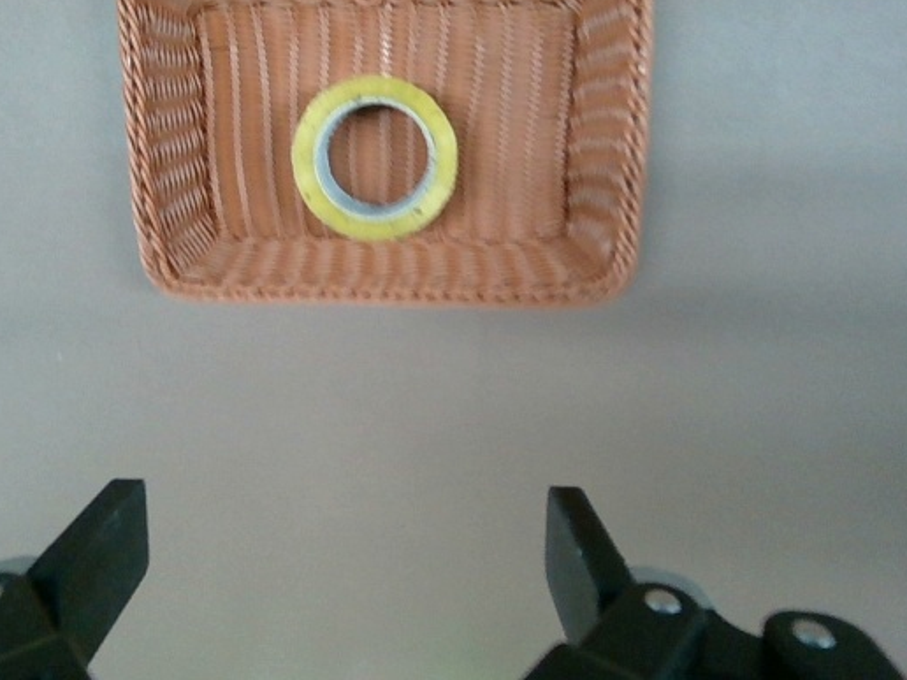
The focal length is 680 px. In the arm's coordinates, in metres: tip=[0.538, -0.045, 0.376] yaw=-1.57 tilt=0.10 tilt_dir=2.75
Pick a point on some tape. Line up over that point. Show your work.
Tape: pixel (355, 218)
Going straight down, the gripper lands at: (394, 265)
Offset right in the picture ≈ -0.025 m
Offset up in the picture ≈ 0.039 m
Picture right, in the arm's axes = (cos(yaw), sin(yaw)) = (cos(-1.57), sin(-1.57)) = (0.001, -1.000)
Picture up, in the arm's axes = (-sin(yaw), cos(yaw)) = (1.000, 0.001)
Move = offset right × picture right + offset up × picture up = -0.025 × (0.001, -1.000) + 0.039 × (1.000, 0.001) = (0.039, 0.025) m
New position = tip + move = (0.538, -0.045) + (0.039, 0.025) = (0.577, -0.020) m
Distance to move = √(0.039² + 0.025²) = 0.046 m
Already lined up (within 0.02 m)? 0.046 ≥ 0.02, so no
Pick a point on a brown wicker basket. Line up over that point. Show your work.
Brown wicker basket: pixel (519, 25)
Going straight down, the gripper lands at: (394, 265)
Offset right in the picture ≈ 0.093 m
Offset up in the picture ≈ 0.171 m
Picture right, in the arm's axes = (cos(yaw), sin(yaw)) = (cos(-1.57), sin(-1.57)) = (0.001, -1.000)
Picture up, in the arm's axes = (-sin(yaw), cos(yaw)) = (1.000, 0.001)
Move = offset right × picture right + offset up × picture up = 0.093 × (0.001, -1.000) + 0.171 × (1.000, 0.001) = (0.171, -0.093) m
New position = tip + move = (0.538, -0.045) + (0.171, -0.093) = (0.709, -0.138) m
Distance to move = √(0.171² + (-0.093)²) = 0.195 m
Already lined up (within 0.02 m)? 0.195 ≥ 0.02, so no
